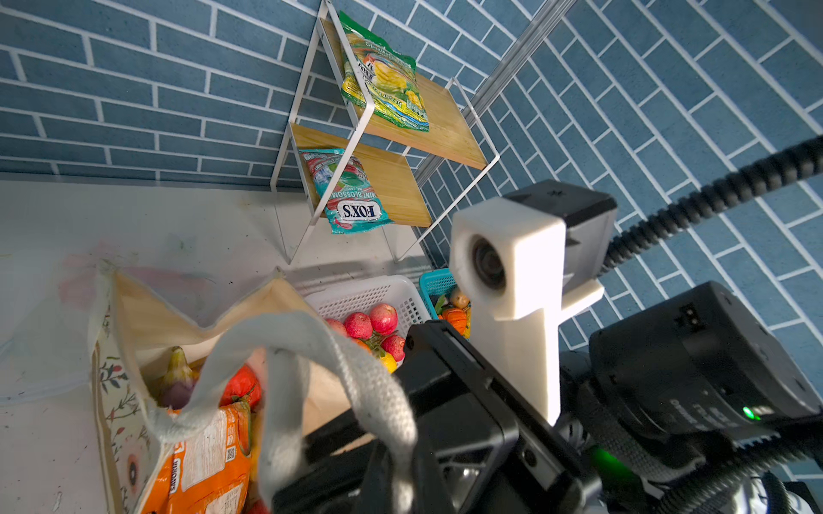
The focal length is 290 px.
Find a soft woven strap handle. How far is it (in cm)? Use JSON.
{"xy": [375, 393], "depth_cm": 8.0}
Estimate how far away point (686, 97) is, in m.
0.49
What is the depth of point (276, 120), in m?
0.54
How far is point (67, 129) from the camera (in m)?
0.41
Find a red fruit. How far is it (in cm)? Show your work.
Position in the image: (384, 313)
Edge pixels: (380, 304), (388, 333)
Apparent size = √((388 − 380)² + (333 − 304)²) = 30 px
Real size ≈ 6.0 cm
Depth = focal length × real size ÷ apparent size = 290 × 6.0 ÷ 30 = 58.0 cm
